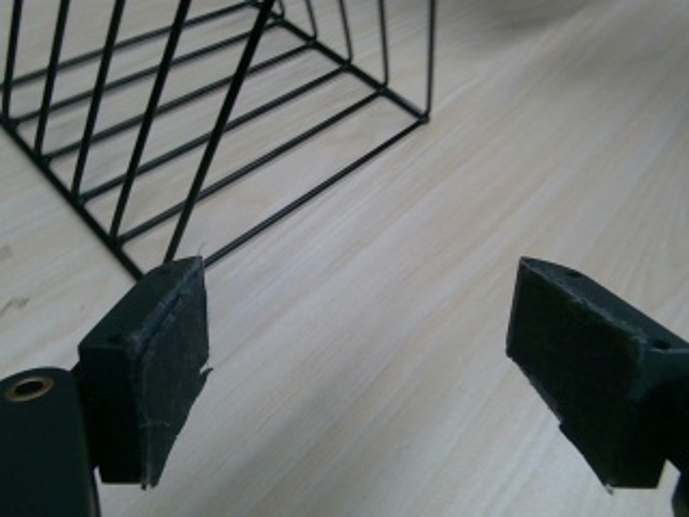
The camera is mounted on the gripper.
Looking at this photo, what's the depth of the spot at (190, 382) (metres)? roughly 0.086 m
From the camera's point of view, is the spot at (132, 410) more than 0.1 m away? no
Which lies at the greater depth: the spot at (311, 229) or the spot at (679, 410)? the spot at (311, 229)
